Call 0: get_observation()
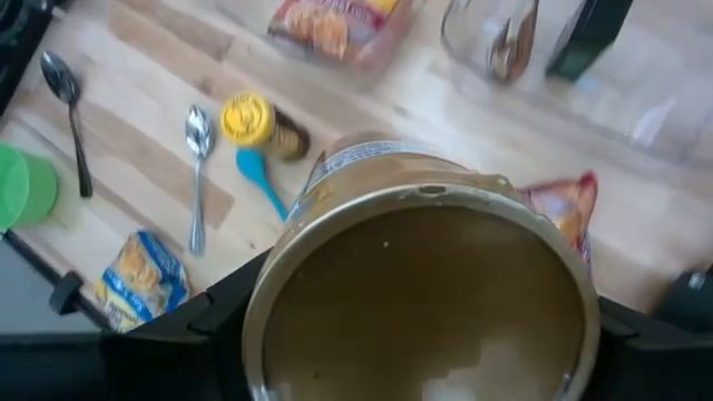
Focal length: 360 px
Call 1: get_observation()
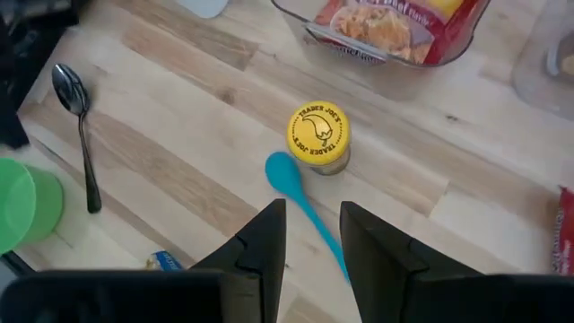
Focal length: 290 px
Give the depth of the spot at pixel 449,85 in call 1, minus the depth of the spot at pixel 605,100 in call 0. -1.9 inches
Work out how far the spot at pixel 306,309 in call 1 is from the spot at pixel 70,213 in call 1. 13.2 inches
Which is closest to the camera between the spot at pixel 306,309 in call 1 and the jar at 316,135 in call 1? the jar at 316,135 in call 1
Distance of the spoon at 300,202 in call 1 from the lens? 12.2 inches
